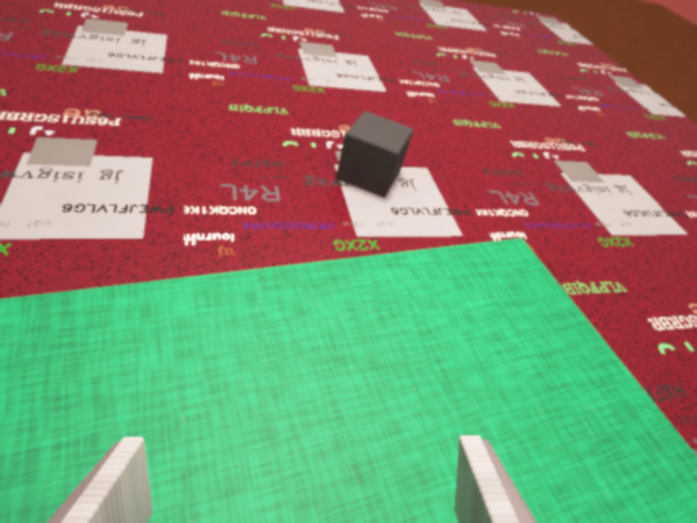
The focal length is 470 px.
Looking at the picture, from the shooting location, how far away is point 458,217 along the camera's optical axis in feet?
1.117

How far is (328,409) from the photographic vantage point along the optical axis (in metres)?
0.215

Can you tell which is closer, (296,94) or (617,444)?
(617,444)

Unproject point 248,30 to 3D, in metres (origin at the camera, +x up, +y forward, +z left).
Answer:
(0.245, 0.500, 0.106)

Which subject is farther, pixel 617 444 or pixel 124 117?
pixel 124 117

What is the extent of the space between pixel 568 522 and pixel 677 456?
0.254 ft

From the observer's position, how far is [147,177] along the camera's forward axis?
0.307 m

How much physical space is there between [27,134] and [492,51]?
521mm

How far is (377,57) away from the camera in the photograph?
20.27 inches

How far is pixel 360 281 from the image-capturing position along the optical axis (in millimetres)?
274

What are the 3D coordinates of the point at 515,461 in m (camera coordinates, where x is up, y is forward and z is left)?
(-0.091, 0.215, -0.076)

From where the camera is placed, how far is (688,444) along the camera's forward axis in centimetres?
24.2

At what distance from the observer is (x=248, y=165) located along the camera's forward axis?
0.336 m

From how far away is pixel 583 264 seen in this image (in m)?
0.329

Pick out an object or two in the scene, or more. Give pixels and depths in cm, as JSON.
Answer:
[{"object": "cube", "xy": [373, 153], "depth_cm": 31.9}]

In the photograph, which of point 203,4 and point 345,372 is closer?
point 345,372

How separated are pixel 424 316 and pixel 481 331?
0.033 meters

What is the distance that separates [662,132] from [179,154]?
0.505 metres
